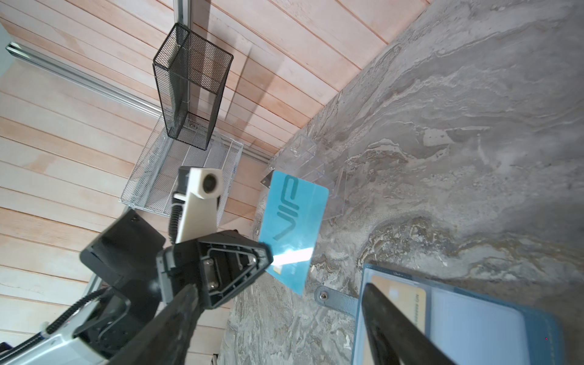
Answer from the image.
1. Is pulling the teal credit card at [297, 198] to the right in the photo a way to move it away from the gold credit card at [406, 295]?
no
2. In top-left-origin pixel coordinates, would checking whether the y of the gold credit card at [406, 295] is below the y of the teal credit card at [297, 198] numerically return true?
no
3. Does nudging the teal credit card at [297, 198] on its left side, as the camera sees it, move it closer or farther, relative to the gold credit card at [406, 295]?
closer
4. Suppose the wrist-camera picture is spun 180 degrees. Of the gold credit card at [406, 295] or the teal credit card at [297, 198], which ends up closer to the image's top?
the gold credit card
